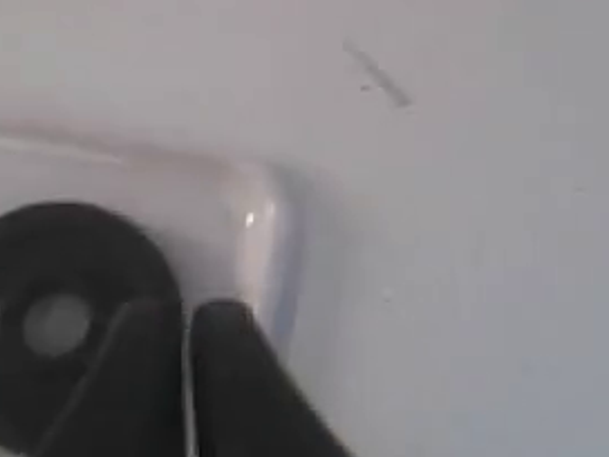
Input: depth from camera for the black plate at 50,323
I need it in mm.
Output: 393 millimeters or so.
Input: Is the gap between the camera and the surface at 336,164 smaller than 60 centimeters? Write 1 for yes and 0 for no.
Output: 1
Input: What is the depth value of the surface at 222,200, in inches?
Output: 16.7 inches from the camera.
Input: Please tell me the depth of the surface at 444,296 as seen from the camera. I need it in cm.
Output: About 41.1 centimeters.
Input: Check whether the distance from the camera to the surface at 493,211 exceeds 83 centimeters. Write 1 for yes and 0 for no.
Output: 0
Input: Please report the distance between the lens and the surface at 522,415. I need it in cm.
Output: Depth: 39.4 centimeters.
